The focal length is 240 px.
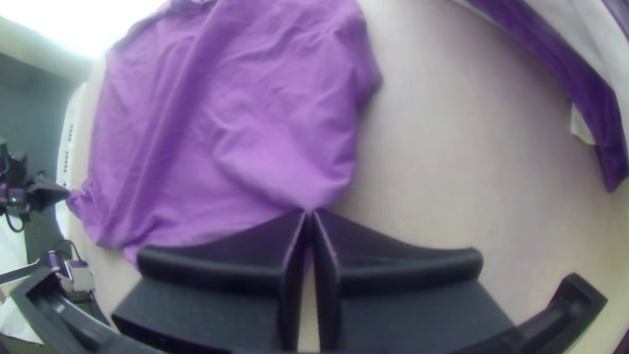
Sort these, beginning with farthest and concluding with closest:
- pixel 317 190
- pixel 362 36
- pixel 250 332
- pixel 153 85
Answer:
1. pixel 153 85
2. pixel 362 36
3. pixel 317 190
4. pixel 250 332

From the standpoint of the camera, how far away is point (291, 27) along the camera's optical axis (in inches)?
6.67

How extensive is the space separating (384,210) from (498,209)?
7.3 centimetres

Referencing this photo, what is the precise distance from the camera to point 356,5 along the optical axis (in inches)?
5.99

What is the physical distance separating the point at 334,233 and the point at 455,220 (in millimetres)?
95

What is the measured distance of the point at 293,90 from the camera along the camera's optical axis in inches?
6.26

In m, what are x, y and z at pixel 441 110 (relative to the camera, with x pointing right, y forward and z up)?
(0.079, 0.132, 0.039)

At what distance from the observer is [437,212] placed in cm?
13.0

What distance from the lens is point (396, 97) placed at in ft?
0.471

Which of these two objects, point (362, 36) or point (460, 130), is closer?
point (460, 130)

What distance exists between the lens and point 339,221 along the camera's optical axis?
8.4 centimetres

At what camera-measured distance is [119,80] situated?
316 millimetres

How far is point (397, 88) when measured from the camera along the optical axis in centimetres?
14.4

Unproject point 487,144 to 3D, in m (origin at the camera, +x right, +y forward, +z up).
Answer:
(0.105, 0.119, 0.017)

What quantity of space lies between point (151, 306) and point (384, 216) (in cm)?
13.1

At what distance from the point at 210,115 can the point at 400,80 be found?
0.520ft

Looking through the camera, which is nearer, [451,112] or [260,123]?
[451,112]

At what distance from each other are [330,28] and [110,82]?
0.481 m

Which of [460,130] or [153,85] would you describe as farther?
[153,85]

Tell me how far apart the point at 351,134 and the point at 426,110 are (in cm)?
5.3

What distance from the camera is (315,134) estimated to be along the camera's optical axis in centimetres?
13.2

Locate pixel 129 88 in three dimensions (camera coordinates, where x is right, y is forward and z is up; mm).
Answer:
(-303, 291, 134)

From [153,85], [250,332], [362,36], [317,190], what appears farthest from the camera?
[153,85]
